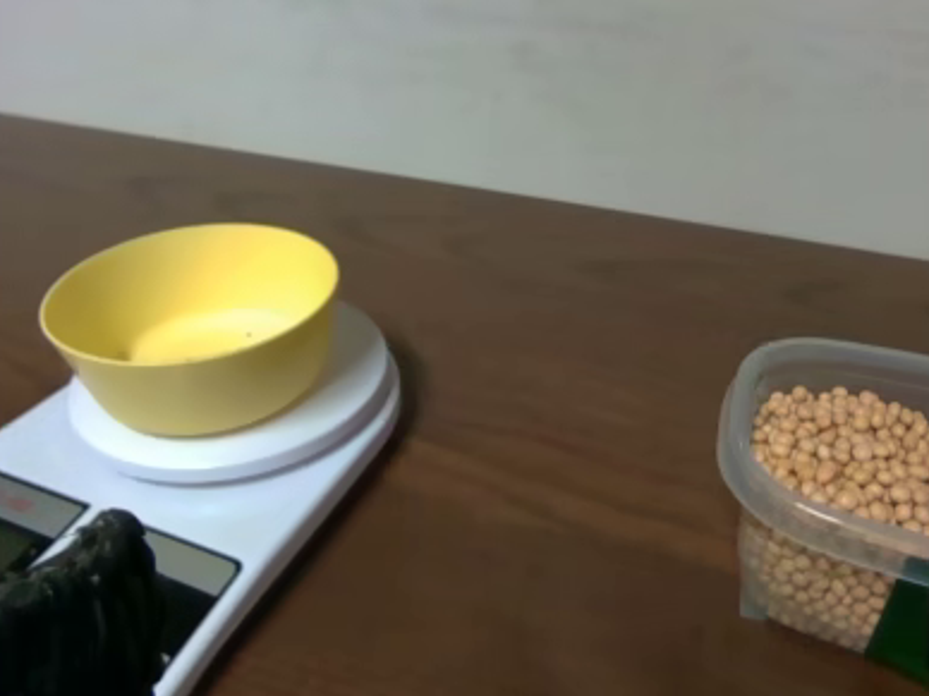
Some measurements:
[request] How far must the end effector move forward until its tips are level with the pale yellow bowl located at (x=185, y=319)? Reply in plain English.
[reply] Projected onto the approach axis, the distance from the fingertips to the pale yellow bowl located at (x=185, y=319) comes to 26.2 centimeters.
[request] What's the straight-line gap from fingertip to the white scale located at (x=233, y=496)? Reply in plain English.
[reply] The white scale located at (x=233, y=496) lies roughly 24.6 centimeters from the fingertips.
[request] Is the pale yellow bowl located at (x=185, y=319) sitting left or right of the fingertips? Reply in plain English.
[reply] To grasp the pale yellow bowl located at (x=185, y=319), the jaws have to slide left.
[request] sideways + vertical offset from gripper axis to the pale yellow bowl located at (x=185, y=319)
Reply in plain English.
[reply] In the gripper's own frame, pointing the fingers straight at the pale yellow bowl located at (x=185, y=319) calls for a shift of 16.7 centimeters left and 8.5 centimeters down.
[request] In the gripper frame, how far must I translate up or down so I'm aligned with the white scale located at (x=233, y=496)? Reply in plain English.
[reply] The gripper's vertical error to the white scale located at (x=233, y=496), expressed in its own frame, is 12.2 centimeters down.
